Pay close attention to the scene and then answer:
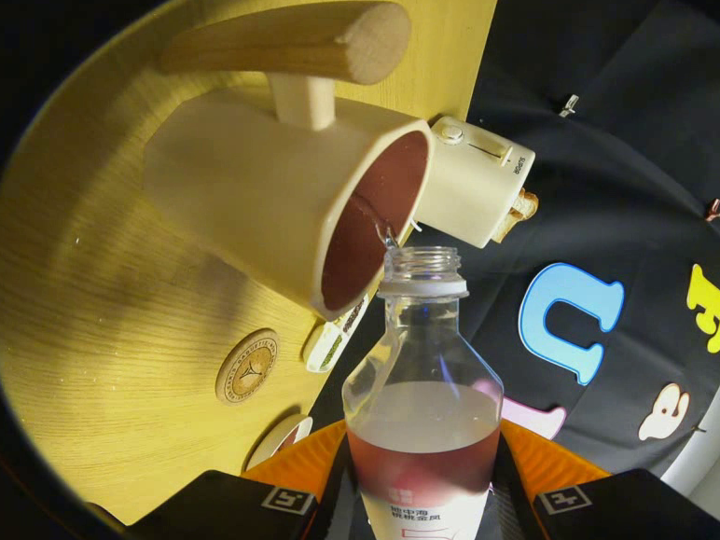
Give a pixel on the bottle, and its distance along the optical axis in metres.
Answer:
[422, 410], 0.087 metres

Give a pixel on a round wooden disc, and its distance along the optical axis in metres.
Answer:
(247,367), 0.238 metres

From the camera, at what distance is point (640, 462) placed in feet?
1.510

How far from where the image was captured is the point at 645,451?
468mm

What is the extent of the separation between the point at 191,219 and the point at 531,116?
121.1 centimetres

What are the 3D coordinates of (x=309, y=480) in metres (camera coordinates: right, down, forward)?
(-0.023, 0.081, 0.080)

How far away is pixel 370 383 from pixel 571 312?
79.8cm

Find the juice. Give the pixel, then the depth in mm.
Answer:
(422,466), 81 mm

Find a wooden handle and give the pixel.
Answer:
(292, 42)

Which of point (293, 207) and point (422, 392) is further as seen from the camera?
point (422, 392)

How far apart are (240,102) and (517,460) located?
17.3 centimetres

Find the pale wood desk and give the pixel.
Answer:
(105, 318)

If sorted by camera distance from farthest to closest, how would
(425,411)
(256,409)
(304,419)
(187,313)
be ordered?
(304,419) > (256,409) > (187,313) > (425,411)

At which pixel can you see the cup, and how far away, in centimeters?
[292,197], 6.8 centimeters

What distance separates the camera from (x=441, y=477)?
0.264 feet

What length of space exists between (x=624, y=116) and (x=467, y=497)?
51.71 inches

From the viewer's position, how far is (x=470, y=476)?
3.25 inches

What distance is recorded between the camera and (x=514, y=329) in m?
0.677

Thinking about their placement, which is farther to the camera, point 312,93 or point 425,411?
point 425,411

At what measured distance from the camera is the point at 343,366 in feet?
2.291

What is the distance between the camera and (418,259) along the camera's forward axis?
10.1 cm

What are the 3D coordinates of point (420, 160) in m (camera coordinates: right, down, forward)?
(0.021, -0.050, 0.112)

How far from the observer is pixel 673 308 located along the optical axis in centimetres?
60.6
